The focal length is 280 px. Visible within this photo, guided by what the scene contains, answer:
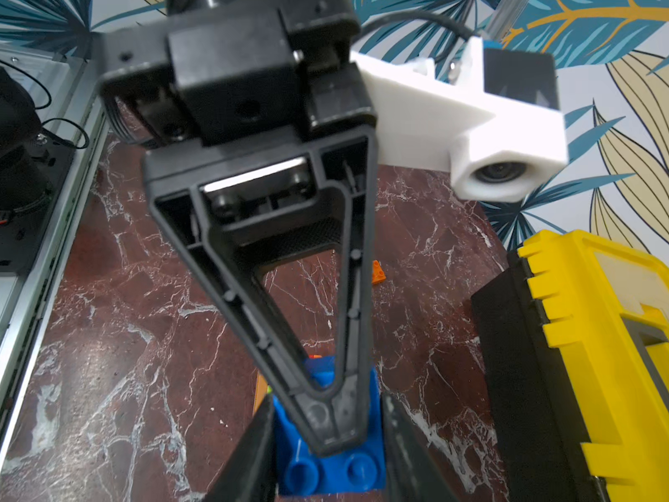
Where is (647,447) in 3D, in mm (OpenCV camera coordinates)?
(244, 143, 228)

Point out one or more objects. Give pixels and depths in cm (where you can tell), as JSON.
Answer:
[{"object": "yellow-and-black toolbox", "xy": [611, 347], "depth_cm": 26.7}, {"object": "small orange brick", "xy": [378, 273]}]

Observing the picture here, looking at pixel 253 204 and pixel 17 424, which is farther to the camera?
pixel 17 424

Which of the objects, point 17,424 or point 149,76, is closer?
point 149,76

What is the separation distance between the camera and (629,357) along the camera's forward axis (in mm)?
254

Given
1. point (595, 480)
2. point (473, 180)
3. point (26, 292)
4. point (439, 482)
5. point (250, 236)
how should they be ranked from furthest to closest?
point (26, 292) → point (595, 480) → point (473, 180) → point (250, 236) → point (439, 482)

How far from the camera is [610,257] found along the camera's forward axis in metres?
0.34

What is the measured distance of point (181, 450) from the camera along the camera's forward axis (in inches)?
10.52

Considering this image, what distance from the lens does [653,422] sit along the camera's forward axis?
23.0cm

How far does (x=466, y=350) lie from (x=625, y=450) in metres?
0.20

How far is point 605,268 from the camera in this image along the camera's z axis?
1.057 feet

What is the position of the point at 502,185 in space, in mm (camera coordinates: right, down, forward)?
(68, -25, 115)

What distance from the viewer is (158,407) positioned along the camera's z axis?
10.95 inches

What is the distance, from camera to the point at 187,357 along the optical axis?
308 mm

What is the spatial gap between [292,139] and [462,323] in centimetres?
44.7

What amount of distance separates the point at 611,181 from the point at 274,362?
1.921ft

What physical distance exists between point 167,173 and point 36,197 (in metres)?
0.40

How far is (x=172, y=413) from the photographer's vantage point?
0.916ft
